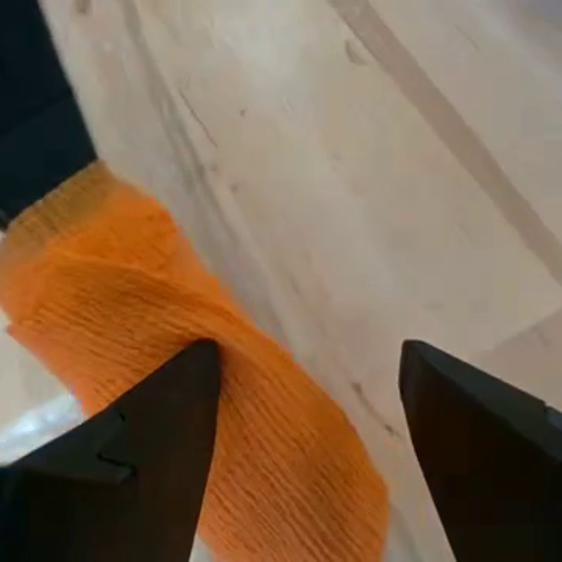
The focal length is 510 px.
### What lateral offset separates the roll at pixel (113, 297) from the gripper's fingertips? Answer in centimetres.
4.2 centimetres to the left or so.

